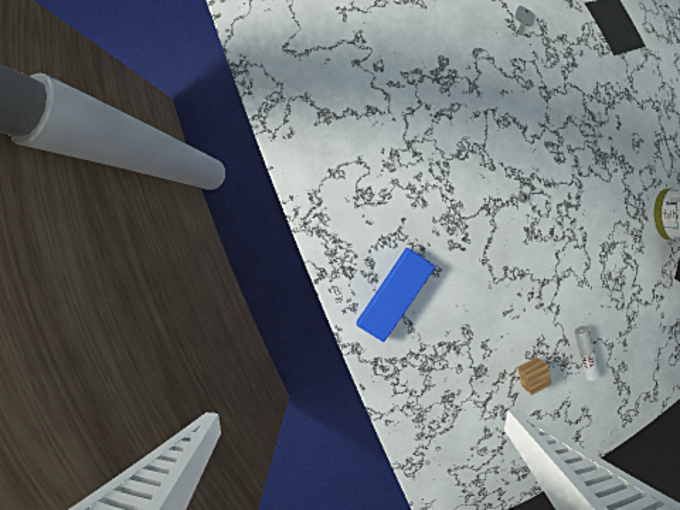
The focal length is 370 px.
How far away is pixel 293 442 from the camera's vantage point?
1.075 m

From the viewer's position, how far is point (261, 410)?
81.0cm

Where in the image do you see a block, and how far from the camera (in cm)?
[395, 295], 32.4 cm

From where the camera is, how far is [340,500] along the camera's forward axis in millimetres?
1097

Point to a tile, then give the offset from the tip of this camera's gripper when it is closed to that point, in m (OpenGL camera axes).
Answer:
(615, 26), offset (0.340, 0.348, -0.200)

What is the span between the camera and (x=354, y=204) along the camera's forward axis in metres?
0.334

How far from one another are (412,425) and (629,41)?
1.772ft

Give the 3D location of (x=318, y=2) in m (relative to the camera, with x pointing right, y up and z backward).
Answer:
(-0.023, 0.258, -0.316)

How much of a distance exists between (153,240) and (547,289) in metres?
0.636

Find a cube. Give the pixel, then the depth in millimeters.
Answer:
(534, 376), 323 millimeters

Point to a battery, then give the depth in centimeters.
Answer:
(587, 353), 33.0 centimeters

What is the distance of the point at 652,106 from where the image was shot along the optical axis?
0.323m

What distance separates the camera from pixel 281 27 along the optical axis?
31.9 centimetres

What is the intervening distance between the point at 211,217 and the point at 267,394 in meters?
0.514

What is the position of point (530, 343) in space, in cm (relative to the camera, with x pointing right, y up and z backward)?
(20.0, -9.3, -34.6)

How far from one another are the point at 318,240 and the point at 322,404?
0.865 metres

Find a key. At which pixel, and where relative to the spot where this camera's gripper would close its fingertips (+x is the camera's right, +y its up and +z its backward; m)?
[524,19], offset (0.194, 0.317, -0.201)

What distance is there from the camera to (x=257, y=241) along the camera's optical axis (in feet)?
3.352

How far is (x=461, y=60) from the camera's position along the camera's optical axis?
32.2cm
